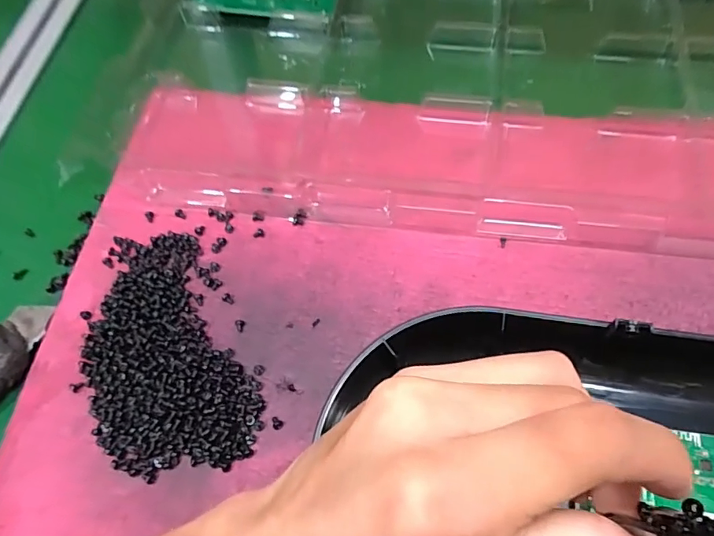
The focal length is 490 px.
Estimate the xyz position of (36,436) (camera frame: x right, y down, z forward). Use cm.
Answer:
(-16.3, 8.7, 25.0)

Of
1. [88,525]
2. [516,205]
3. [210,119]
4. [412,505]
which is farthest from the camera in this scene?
[210,119]

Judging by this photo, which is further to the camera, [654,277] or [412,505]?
[654,277]

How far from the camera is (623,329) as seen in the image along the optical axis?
0.648 feet

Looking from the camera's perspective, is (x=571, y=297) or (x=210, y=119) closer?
(x=571, y=297)

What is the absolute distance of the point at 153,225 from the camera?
0.302 m

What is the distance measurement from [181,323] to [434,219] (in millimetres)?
155

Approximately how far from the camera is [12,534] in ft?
0.754

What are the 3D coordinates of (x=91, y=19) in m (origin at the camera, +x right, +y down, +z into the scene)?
(-0.202, -0.188, 0.403)

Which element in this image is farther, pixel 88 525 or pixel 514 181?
pixel 514 181

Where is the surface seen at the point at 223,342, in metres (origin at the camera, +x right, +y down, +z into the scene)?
(-0.072, 0.041, 0.264)

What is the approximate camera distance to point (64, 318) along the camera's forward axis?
27.9 cm

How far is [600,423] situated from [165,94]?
1.141 feet

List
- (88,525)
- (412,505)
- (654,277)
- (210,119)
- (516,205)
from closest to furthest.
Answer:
(412,505), (88,525), (654,277), (516,205), (210,119)

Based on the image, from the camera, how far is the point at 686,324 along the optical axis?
9.72 inches

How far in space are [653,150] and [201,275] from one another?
0.933ft

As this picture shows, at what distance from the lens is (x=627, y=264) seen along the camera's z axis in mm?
264

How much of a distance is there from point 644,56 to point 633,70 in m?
0.010

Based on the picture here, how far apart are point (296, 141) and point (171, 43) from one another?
0.429 feet

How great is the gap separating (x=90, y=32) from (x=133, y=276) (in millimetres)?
228

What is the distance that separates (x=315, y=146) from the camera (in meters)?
0.323

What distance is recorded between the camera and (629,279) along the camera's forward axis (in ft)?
0.854

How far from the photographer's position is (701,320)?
247 mm
